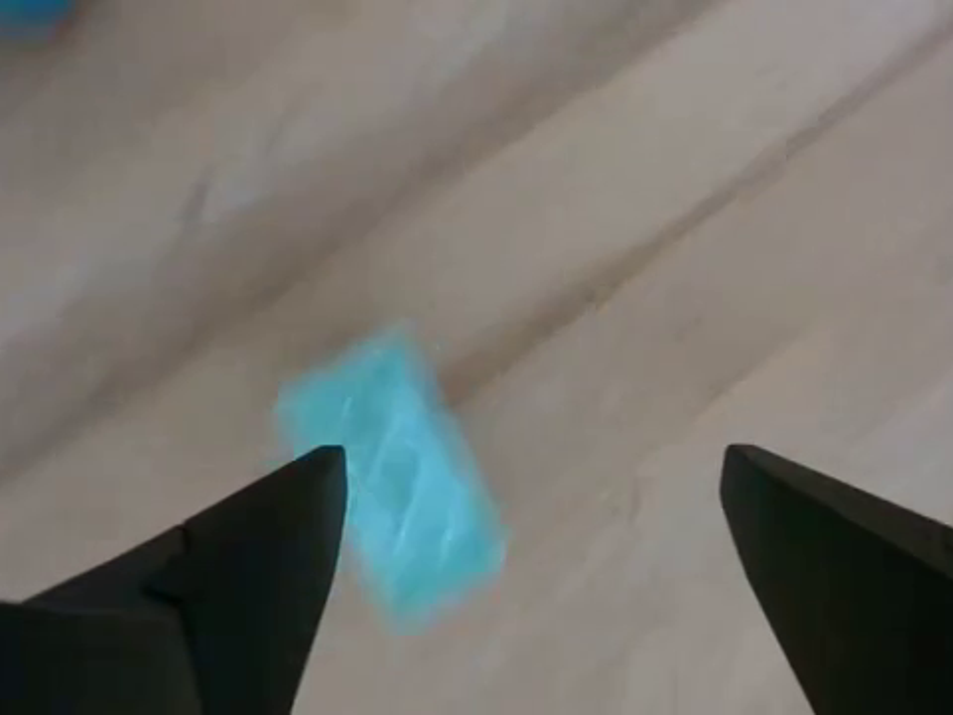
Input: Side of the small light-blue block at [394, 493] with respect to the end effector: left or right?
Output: left
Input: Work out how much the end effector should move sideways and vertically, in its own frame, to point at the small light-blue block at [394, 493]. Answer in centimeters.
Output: left 3; down 3
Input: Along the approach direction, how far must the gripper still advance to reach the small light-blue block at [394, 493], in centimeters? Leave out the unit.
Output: 4
